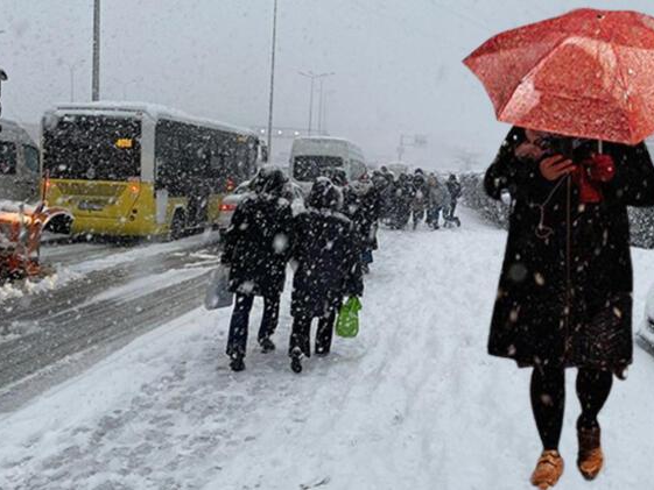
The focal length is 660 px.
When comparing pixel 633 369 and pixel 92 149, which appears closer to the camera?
pixel 633 369

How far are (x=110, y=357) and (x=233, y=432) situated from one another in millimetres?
2283

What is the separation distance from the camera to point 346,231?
21.3 ft

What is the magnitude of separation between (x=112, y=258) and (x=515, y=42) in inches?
462

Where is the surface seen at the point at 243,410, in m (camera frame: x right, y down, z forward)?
(-0.66, 1.30, 5.23)

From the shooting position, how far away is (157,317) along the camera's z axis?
8.48 m

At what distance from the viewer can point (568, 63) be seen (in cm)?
273

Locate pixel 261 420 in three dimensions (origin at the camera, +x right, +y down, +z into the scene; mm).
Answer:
(-492, 1328, 5021)

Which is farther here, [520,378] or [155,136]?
[155,136]

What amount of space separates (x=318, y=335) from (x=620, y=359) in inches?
170

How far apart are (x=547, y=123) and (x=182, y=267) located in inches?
425

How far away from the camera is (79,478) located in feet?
13.1

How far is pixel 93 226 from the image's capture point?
15.6m

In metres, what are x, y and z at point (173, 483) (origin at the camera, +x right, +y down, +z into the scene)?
(-0.92, 1.43, 3.99)

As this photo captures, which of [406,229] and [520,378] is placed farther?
[406,229]

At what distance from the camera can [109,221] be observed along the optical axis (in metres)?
15.5

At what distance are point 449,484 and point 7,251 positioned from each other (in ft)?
28.0

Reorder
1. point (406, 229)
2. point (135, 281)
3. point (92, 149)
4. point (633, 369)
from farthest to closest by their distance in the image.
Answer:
point (406, 229), point (92, 149), point (135, 281), point (633, 369)

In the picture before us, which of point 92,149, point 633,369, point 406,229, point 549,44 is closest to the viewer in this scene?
point 549,44

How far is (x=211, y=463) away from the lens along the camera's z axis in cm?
428

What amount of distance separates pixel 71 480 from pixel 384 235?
16.6 metres

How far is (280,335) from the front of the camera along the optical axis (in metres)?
7.58

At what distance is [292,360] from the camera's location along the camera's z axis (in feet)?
20.7
